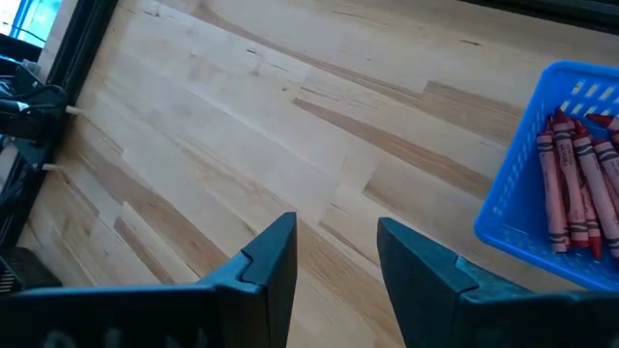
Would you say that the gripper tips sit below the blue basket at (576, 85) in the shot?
yes
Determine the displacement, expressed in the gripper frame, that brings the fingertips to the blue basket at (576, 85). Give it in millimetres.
right by 145 mm, up by 40 mm, forward by 97 mm
